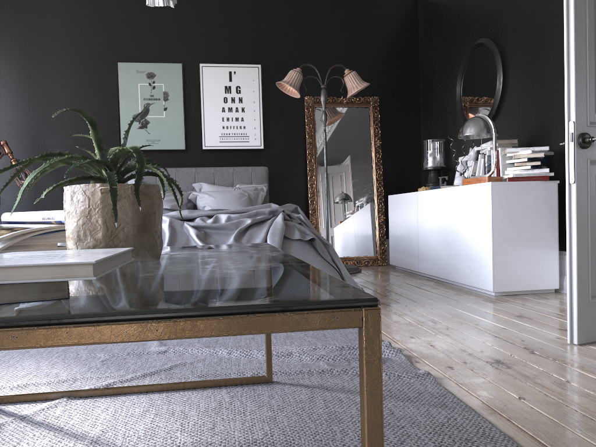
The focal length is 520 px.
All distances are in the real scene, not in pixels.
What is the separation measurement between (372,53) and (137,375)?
568 centimetres

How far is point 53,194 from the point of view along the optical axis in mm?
6197

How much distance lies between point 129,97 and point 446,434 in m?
5.78

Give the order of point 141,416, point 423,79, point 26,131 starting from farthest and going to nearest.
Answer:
point 423,79 → point 26,131 → point 141,416

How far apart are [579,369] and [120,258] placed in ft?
6.61

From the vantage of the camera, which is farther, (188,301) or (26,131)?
(26,131)

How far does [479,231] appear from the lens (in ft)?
13.5

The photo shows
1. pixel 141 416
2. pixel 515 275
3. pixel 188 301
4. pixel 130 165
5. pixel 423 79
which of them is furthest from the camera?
pixel 423 79

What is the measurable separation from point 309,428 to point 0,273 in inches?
46.6

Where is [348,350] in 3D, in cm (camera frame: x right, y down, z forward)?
(24, 56, 251)

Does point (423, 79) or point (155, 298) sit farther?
point (423, 79)

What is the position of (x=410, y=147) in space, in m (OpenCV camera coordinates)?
(1.50, -1.15, 6.86)

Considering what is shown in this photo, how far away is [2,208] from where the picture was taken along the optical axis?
6.11m

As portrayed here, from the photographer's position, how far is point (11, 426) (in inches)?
66.5

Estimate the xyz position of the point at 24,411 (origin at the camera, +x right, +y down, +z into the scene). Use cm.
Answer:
(-96, 63, 182)

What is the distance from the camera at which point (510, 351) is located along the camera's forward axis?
2.43 m

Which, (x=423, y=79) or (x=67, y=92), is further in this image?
(x=423, y=79)

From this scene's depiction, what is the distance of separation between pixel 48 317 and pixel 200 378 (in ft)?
5.41

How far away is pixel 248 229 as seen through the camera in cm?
387

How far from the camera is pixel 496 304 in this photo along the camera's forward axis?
3649mm

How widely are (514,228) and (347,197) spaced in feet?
9.44

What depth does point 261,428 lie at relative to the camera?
1.62 metres

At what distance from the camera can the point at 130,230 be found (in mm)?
1236
